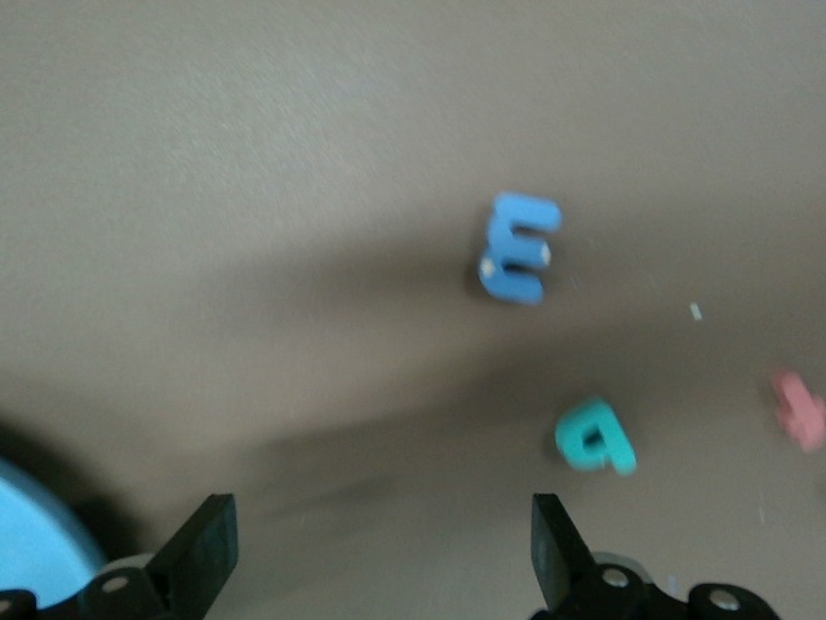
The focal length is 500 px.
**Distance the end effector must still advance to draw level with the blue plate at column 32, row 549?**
2.5 cm forward.

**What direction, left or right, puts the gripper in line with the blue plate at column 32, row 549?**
Left, judging by the image.

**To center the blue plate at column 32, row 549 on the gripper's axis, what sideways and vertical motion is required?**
The gripper should go 13.8 cm left and 3.1 cm down.

